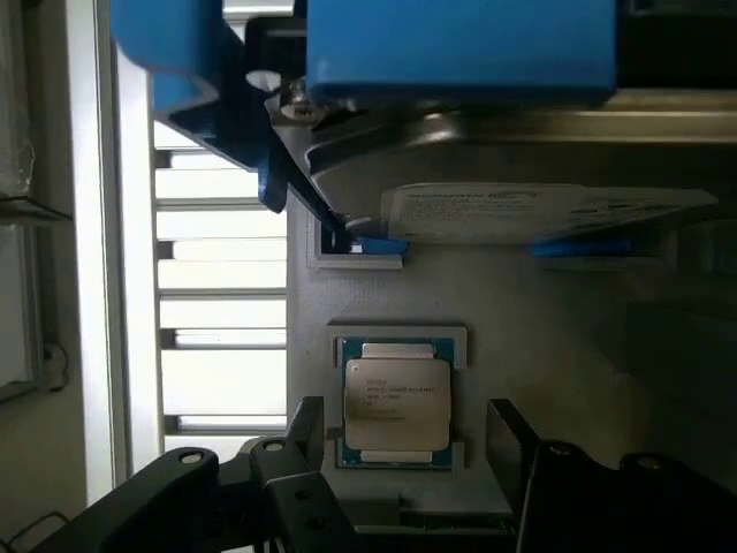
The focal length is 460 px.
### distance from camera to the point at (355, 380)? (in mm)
182 mm.

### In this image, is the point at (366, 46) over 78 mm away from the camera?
Nope.

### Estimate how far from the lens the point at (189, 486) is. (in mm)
88 mm.

